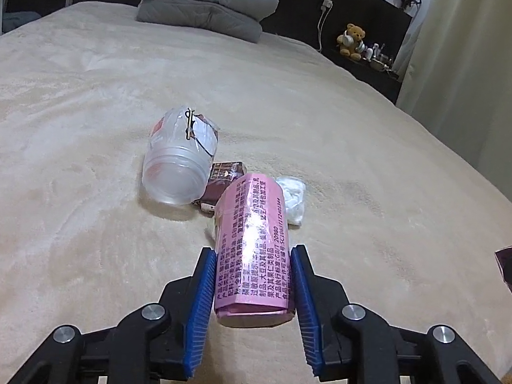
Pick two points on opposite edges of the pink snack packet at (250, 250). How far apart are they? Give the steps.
Real size ≈ 2.8 cm
Endpoints: (216, 253), (288, 247)
Size in pixels = √((288 - 216)² + (253 - 247)²) = 72 px
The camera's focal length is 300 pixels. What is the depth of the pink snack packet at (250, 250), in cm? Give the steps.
Depth = focal length × real size / size in pixels = 300 × 2.8 / 72 = 11.7 cm
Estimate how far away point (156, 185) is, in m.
0.258
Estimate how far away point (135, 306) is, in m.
0.177
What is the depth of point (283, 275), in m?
0.108
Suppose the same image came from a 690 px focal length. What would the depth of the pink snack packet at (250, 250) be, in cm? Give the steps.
Depth = focal length × real size / size in pixels = 690 × 2.8 / 72 = 26.8 cm
